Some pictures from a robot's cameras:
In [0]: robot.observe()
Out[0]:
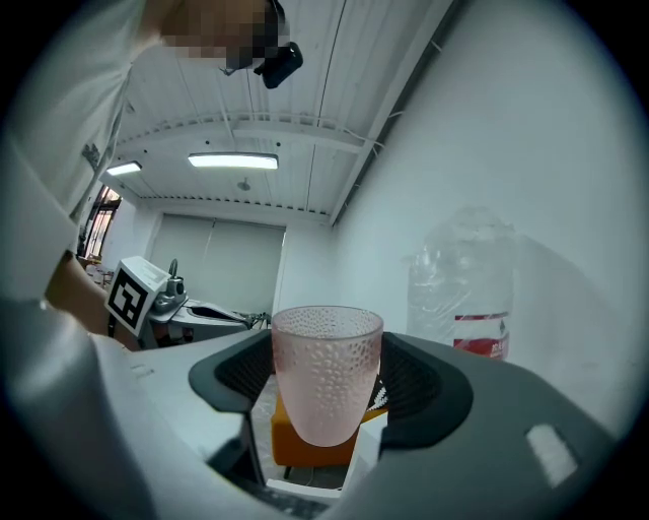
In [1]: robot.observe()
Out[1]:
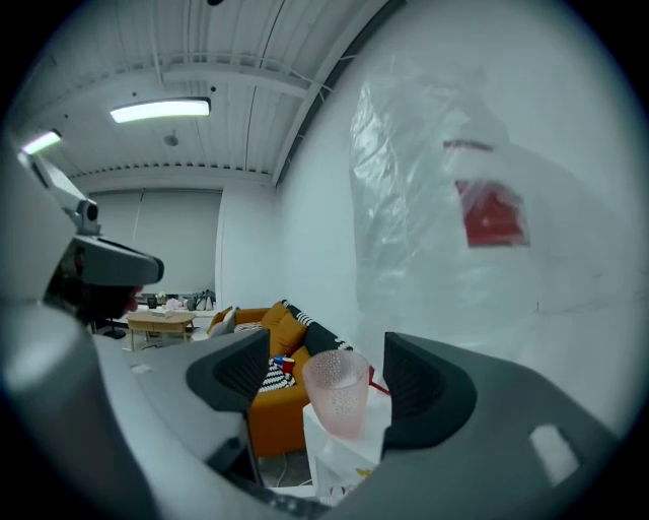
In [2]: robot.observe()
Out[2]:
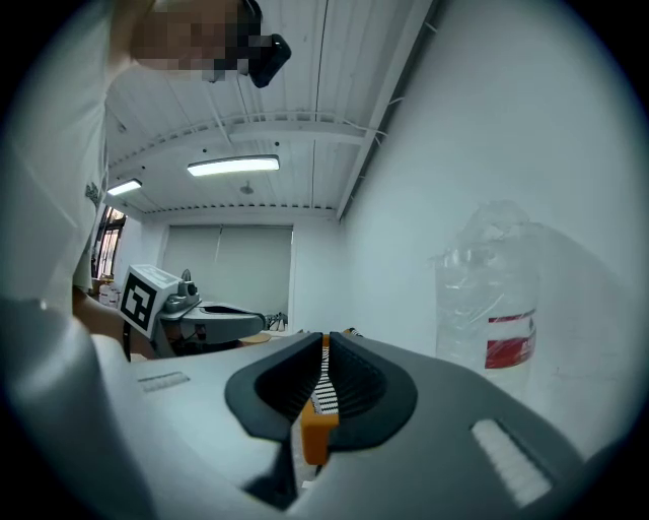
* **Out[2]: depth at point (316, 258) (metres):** 2.83
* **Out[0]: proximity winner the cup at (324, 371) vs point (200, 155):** cup at (324, 371)
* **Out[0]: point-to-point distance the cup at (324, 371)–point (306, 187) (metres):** 2.55
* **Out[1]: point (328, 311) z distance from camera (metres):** 0.94
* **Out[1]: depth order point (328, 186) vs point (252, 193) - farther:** point (252, 193)
